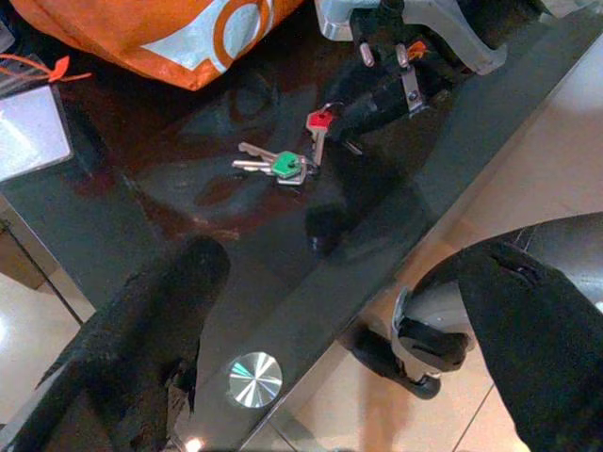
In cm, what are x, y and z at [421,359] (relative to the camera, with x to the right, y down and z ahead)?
(14.2, 16.2, 46.7)

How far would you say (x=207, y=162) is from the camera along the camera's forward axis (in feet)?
0.973

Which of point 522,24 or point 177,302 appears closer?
point 177,302

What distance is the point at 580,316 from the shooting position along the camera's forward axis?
6.9 centimetres

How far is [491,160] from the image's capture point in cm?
29.4

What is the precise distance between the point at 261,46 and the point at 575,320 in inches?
13.40

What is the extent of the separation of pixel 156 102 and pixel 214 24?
0.081m

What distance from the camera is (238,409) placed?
9.19 inches

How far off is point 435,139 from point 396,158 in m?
0.036

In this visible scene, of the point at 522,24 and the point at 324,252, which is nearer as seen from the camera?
the point at 522,24

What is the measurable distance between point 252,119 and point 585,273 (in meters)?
0.287

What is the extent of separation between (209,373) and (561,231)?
0.959 feet

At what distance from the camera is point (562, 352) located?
0.225 ft

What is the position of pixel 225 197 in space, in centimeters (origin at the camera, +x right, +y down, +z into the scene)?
(-5.9, -2.2, 28.5)

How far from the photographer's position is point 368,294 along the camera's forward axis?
0.845 ft

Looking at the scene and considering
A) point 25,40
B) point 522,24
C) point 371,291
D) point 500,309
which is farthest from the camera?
point 25,40

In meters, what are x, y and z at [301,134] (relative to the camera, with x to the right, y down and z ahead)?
(-0.003, -0.073, 0.304)

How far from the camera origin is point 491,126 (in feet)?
0.994

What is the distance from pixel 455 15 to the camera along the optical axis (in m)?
0.183

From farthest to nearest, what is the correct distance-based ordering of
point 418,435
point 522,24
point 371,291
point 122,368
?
point 418,435 → point 371,291 → point 522,24 → point 122,368

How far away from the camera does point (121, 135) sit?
308mm

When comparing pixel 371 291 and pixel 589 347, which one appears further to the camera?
pixel 371 291

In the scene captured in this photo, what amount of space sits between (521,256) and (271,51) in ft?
1.023
